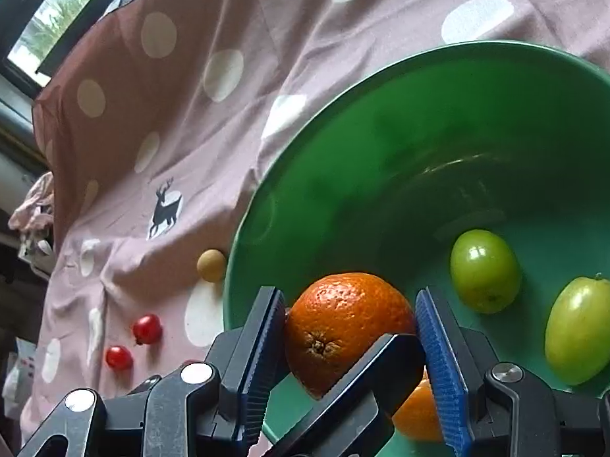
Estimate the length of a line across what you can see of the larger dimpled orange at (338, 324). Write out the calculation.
True size ≈ 3.8 cm
Edges: (287, 360), (394, 287)
Apparent size = sqrt((394 - 287)^2 + (360 - 287)^2) = 130 px
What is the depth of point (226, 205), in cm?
31.9
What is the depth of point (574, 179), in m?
0.184
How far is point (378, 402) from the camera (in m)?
0.091
